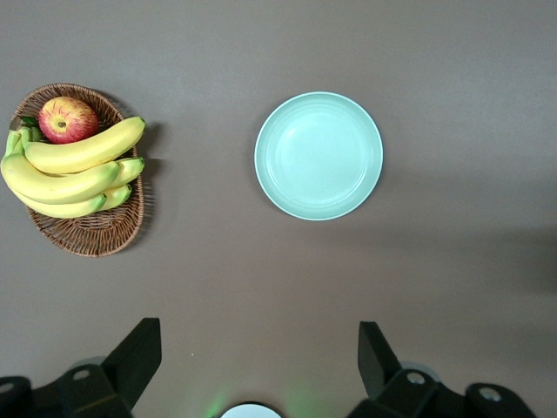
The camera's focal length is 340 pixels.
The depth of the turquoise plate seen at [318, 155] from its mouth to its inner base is 0.016 m.
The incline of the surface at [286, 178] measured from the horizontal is 8 degrees.
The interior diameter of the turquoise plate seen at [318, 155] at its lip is 0.190 m.
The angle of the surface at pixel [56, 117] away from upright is 80 degrees.
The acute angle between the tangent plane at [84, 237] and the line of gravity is 57 degrees.
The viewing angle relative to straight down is 14 degrees.
